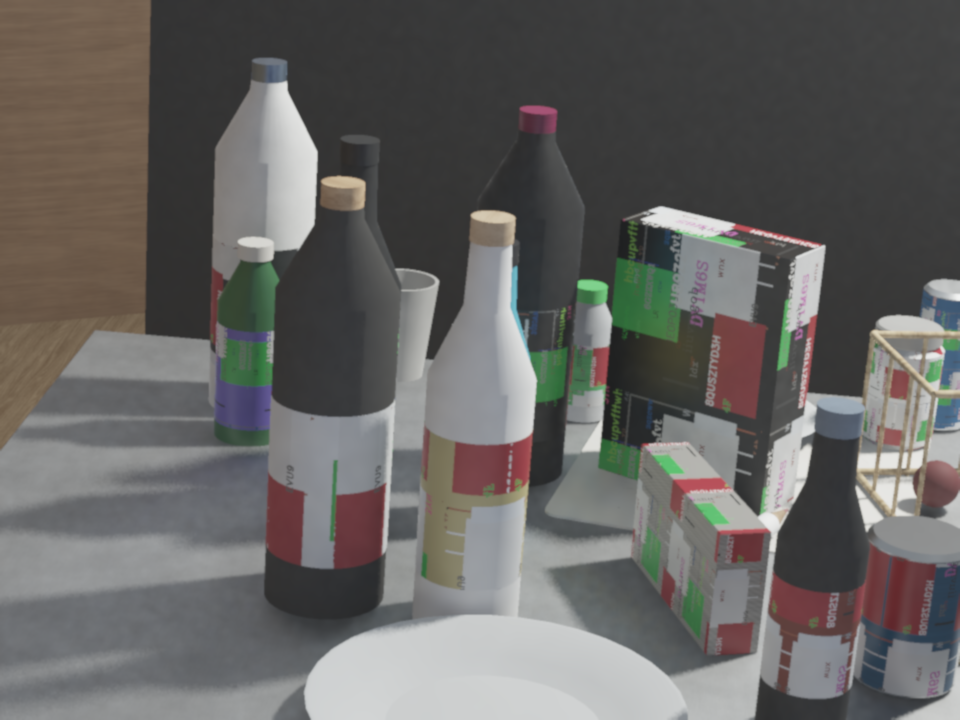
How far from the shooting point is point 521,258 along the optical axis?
1.74 meters

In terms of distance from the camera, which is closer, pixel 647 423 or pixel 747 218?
pixel 647 423

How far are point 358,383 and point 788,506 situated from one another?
1.542 ft

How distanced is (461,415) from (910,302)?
98.3 cm

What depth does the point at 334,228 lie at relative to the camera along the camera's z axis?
4.851 feet

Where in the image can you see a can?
[910, 609]

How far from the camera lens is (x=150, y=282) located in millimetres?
2386

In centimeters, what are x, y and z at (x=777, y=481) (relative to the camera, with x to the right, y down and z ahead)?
(24.5, 10.0, 177.7)

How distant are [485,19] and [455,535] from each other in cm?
90.0

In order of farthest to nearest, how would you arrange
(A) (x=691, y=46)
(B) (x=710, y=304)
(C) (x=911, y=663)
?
(A) (x=691, y=46) > (B) (x=710, y=304) > (C) (x=911, y=663)

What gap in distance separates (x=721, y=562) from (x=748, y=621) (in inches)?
2.11

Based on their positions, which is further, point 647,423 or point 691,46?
point 691,46

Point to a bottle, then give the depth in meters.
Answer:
[332, 416], 1.495 meters

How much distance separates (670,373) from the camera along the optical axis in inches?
70.23

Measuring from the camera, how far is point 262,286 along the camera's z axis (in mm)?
1815

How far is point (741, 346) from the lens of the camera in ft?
5.70

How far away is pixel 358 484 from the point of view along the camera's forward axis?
4.980 ft

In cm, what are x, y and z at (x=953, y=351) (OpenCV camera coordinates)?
(43.1, -0.8, 196.7)

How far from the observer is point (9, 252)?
4424mm
